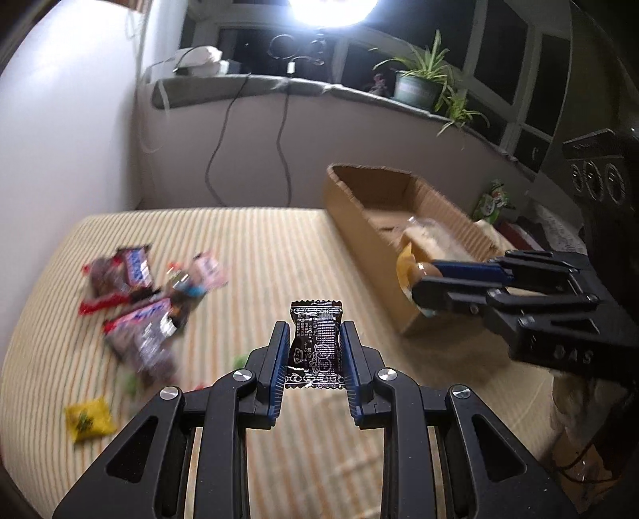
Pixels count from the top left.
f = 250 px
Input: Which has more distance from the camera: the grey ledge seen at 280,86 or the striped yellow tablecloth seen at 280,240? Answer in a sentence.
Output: Comparing the grey ledge seen at 280,86 and the striped yellow tablecloth seen at 280,240, the more distant object is the grey ledge.
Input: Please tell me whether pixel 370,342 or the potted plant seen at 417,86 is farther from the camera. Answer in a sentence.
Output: Ranking pixel 370,342 and the potted plant seen at 417,86 by depth, the farther comes out as the potted plant seen at 417,86.
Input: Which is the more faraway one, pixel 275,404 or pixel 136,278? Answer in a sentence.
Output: In this photo, of pixel 275,404 and pixel 136,278, the more distant one is pixel 136,278.
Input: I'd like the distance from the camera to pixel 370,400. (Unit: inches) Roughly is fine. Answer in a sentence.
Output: Relative to the camera, pixel 370,400 sits at a depth of 3 in.
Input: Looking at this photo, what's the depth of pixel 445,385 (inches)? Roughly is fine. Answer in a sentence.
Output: The distance between the lens and pixel 445,385 is 7 in.
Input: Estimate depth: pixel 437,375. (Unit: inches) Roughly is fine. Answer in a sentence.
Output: Pixel 437,375 sits 7 in from the camera.
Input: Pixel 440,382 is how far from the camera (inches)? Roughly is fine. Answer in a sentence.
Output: The estimated depth of pixel 440,382 from the camera is 7 in.
